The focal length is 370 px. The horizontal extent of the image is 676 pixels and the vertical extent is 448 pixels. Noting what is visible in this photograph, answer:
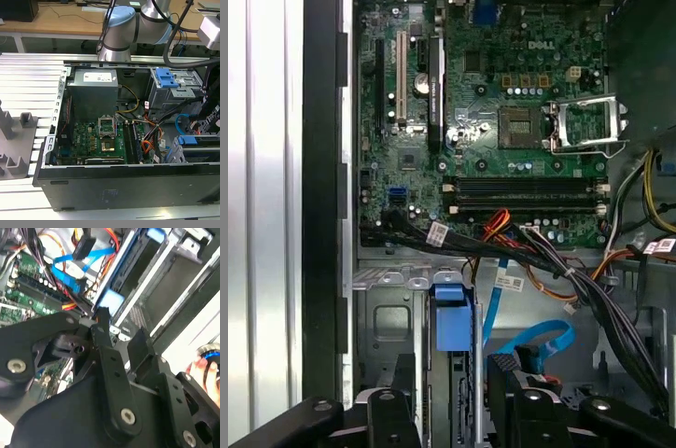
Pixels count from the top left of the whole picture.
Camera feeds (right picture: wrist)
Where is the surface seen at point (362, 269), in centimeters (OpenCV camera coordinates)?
(-8.4, 4.3, 34.6)

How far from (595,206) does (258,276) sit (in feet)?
1.13

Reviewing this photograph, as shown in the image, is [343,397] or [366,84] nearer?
[343,397]

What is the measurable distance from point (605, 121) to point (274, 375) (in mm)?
419

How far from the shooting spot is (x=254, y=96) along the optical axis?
1.214 feet

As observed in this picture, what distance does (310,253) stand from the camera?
0.20 meters

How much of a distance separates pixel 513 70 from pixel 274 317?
0.35m

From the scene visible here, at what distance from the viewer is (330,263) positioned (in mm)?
200

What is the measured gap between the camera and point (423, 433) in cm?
22.2

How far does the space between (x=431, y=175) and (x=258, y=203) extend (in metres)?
0.18

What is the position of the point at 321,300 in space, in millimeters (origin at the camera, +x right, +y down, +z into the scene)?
(-72, 42, 199)

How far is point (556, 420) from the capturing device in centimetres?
9.7

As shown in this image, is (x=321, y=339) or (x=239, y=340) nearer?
(x=321, y=339)

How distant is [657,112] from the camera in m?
0.31

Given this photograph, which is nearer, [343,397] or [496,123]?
[343,397]

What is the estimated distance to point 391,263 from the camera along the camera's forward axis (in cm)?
36.8

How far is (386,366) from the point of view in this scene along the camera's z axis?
0.37 m
